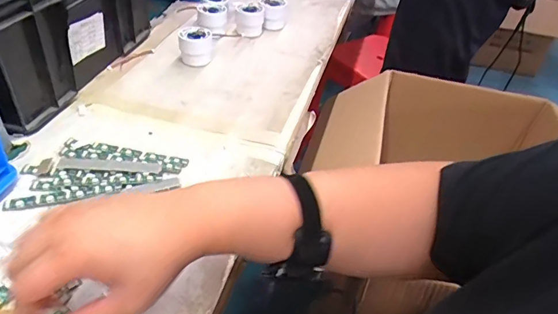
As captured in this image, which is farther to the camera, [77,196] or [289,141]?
[289,141]

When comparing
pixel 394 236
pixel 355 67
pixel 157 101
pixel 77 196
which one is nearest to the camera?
pixel 394 236

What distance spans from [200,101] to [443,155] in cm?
78.2

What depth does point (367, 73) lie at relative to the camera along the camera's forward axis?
1428 millimetres

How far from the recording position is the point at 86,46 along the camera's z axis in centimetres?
63.7

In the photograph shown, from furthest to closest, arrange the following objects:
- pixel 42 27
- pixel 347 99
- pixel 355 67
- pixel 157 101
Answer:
pixel 355 67 > pixel 347 99 > pixel 157 101 > pixel 42 27

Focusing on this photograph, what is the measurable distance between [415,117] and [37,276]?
955 mm

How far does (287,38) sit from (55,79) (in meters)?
0.436

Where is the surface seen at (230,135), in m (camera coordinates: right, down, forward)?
(-0.065, -0.029, 0.584)

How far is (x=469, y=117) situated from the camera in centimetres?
100.2

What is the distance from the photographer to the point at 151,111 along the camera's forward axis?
2.022 ft

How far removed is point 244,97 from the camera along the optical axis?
0.658 metres

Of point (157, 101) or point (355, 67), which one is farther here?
point (355, 67)

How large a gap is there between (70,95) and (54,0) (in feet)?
0.447

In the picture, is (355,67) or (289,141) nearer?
(289,141)

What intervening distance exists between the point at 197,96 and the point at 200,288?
0.331 metres

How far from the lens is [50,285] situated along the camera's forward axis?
11.55 inches

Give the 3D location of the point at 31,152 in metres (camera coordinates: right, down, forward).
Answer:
(-0.299, -0.006, 0.526)

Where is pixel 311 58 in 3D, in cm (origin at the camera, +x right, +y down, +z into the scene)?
(5.9, -17.8, 78.9)

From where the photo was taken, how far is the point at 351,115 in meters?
1.103

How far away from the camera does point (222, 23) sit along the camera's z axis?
0.811 metres

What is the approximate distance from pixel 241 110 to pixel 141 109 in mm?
143

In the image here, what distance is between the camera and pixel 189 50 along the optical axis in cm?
72.0
